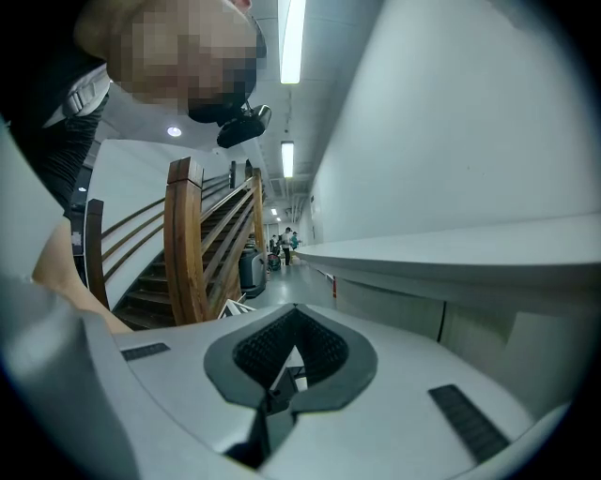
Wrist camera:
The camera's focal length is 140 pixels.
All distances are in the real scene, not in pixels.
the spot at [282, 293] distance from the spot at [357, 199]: 1.7 metres.
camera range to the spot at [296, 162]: 3.1 metres.
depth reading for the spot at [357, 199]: 1.3 metres.
